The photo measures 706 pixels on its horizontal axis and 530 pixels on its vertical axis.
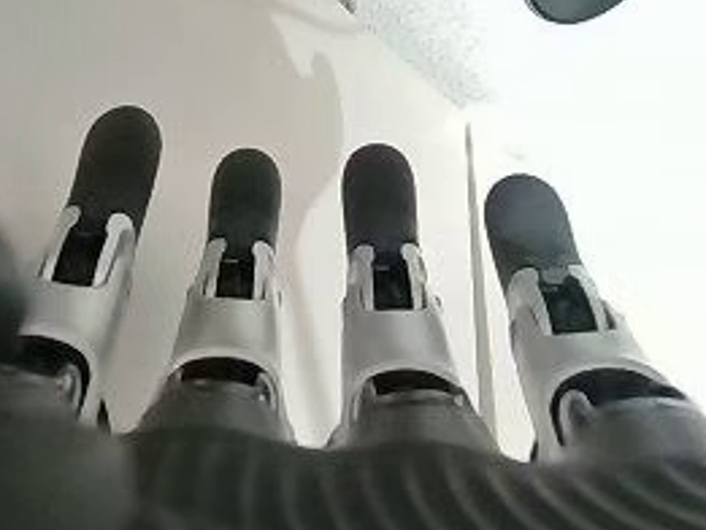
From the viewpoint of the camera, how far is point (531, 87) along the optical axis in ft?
1.855

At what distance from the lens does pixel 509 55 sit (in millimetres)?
560

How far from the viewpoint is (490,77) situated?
1.858ft

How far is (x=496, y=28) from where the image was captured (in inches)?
21.82

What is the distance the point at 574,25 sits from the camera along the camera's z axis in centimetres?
53.6
